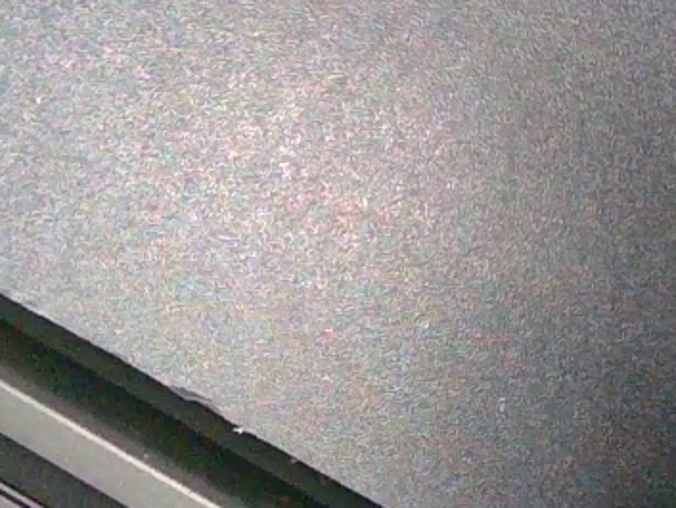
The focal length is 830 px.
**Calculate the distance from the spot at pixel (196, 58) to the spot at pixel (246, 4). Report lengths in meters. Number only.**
0.009

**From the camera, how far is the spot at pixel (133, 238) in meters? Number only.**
0.116

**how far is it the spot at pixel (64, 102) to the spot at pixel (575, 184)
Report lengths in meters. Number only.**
0.066

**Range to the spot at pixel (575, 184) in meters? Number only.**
0.091

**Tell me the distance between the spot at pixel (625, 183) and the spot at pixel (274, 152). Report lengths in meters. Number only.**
0.042

